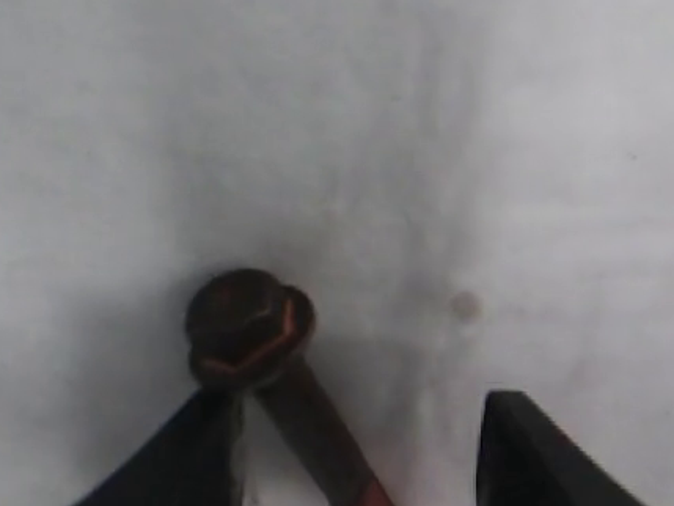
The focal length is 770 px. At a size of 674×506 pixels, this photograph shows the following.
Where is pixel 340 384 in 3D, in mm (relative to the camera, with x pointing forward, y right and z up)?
(140, 1, -24)

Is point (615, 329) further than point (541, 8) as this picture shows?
Yes

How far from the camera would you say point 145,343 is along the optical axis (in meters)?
0.13

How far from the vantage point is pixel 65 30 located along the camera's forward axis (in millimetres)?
104

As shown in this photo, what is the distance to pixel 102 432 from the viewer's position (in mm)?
137

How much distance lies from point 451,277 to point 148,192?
0.05 m

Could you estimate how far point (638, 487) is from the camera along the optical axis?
0.17m

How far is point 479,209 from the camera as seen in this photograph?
0.415ft

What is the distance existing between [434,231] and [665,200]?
4.0 cm

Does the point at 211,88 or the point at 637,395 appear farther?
the point at 637,395

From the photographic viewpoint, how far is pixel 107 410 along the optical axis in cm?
13.5

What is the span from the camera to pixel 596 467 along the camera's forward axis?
92mm

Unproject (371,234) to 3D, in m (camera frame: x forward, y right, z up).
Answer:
(0.126, 0.006, 0.003)

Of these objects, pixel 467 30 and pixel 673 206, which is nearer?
pixel 467 30

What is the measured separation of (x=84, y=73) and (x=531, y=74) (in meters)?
0.07

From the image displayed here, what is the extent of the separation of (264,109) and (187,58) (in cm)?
1.3

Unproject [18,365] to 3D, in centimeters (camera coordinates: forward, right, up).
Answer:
(12.8, -5.1, -1.8)

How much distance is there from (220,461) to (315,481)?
4.4cm

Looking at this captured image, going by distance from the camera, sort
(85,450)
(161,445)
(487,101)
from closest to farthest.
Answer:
(161,445) → (487,101) → (85,450)

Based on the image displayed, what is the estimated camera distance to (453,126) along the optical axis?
0.12 meters

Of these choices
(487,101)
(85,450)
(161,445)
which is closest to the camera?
(161,445)

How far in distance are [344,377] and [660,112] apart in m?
0.07

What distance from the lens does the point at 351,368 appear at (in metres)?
0.14
